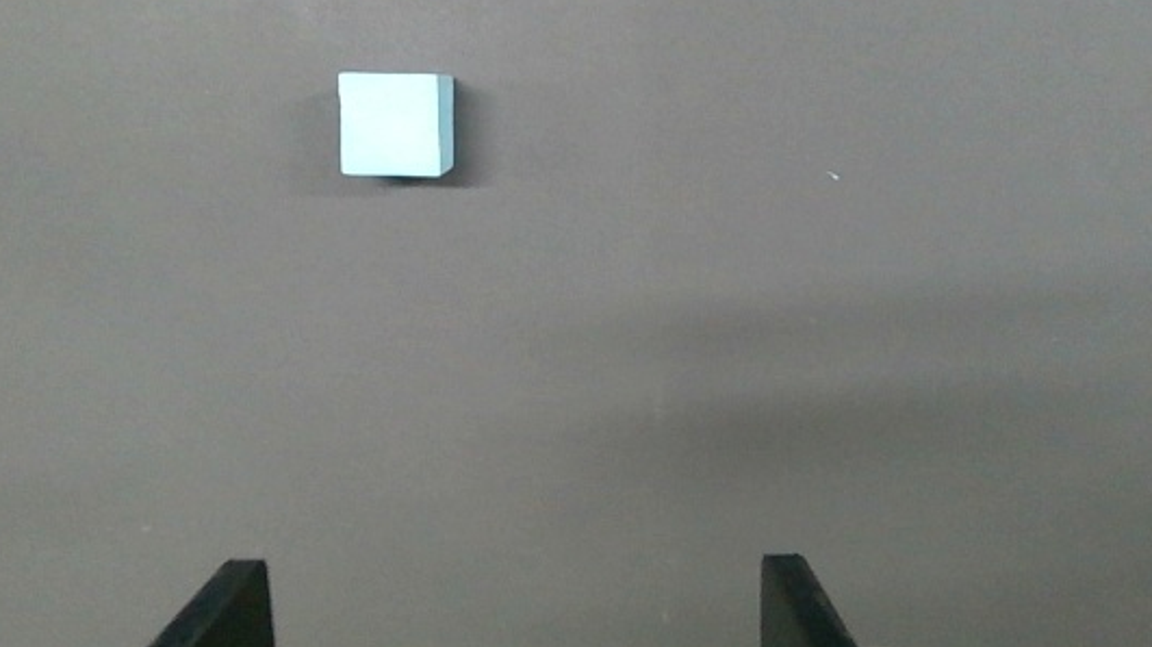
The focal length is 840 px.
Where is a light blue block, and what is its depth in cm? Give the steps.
Position in the image: (395, 116)
Opposite edges: (341, 124), (452, 124)
Apparent size = 452 − 341 = 111 px
Physical size ≈ 6.4 cm
Depth = focal length × physical size ÷ apparent size = 840 × 6.4 ÷ 111 = 48.4 cm
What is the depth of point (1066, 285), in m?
0.578
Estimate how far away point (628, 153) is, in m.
0.555
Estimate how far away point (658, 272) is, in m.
0.572
